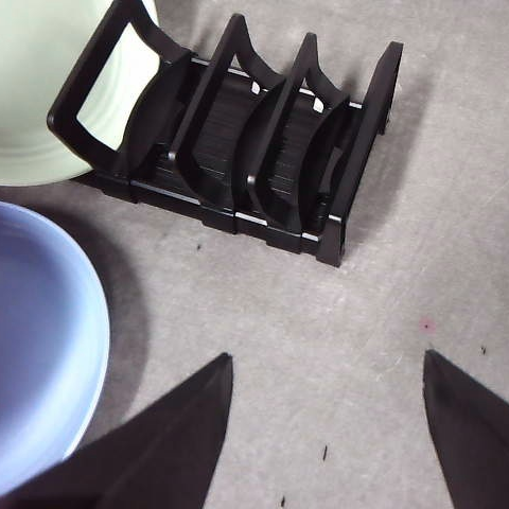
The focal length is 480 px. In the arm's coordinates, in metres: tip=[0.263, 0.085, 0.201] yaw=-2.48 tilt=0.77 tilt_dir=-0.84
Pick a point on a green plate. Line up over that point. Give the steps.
Green plate: pixel (31, 95)
Spot straight below the gripper: (343, 416)
Offset right in the image ~ -0.209 m
Offset up in the image ~ 0.201 m
Image right, in the arm's axes = (cos(yaw), sin(yaw)) = (cos(-2.48), sin(-2.48)) = (-0.789, -0.614)
Image up, in the arm's axes = (-sin(yaw), cos(yaw)) = (0.614, -0.789)
Move = offset right * image right + offset up * image up = -0.209 * (-0.789, -0.614) + 0.201 * (0.614, -0.789) = (0.288, -0.030) m
New position = tip + move = (0.263, 0.085) + (0.288, -0.030) = (0.551, 0.055) m
Length of the move = sqrt(0.288**2 + (-0.030)**2) = 0.290 m
Already lined up (within 0.02 m)? 0.290 >= 0.02, so no
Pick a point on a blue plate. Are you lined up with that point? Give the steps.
Blue plate: pixel (25, 339)
Spot straight below the gripper: (343, 416)
Offset right in the image ~ -0.195 m
Offset up in the image ~ 0.043 m
Image right, in the arm's axes = (cos(yaw), sin(yaw)) = (cos(-2.48), sin(-2.48)) = (-0.789, -0.614)
Image up, in the arm's axes = (-sin(yaw), cos(yaw)) = (0.614, -0.789)
Move = offset right * image right + offset up * image up = -0.195 * (-0.789, -0.614) + 0.043 * (0.614, -0.789) = (0.180, 0.086) m
New position = tip + move = (0.263, 0.085) + (0.180, 0.086) = (0.443, 0.171) m
Length of the move = sqrt(0.180**2 + 0.086**2) = 0.199 m
Lined up (within 0.02 m)? 0.199 >= 0.02, so no
